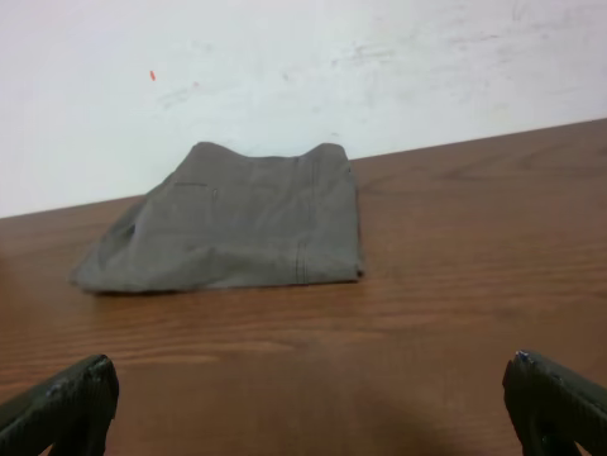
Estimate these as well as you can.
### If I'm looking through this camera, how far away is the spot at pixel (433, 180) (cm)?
50.9 cm

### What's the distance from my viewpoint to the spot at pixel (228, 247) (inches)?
15.7 in

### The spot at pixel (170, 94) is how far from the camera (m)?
0.550 m

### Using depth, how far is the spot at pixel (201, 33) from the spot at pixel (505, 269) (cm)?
44.3 cm

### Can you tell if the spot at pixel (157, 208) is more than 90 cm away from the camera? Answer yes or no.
no

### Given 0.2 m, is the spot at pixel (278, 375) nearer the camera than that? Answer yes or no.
no

